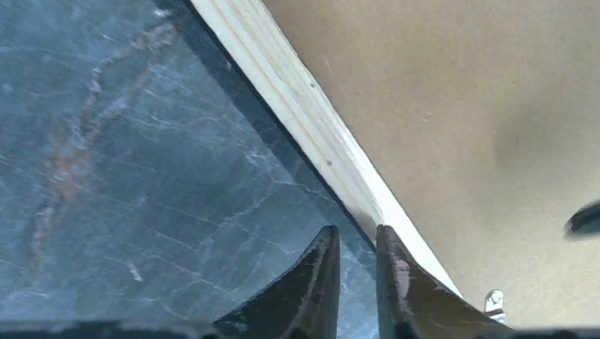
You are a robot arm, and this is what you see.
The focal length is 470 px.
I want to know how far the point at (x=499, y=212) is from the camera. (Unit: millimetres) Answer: 176 mm.
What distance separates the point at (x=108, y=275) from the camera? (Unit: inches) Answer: 6.0 in.
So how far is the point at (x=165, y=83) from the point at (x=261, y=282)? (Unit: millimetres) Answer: 74 mm.
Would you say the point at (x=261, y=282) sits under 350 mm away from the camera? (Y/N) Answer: Y.
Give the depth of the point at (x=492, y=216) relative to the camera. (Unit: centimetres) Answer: 17.6 cm.
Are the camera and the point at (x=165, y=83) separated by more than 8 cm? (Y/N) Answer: Y.
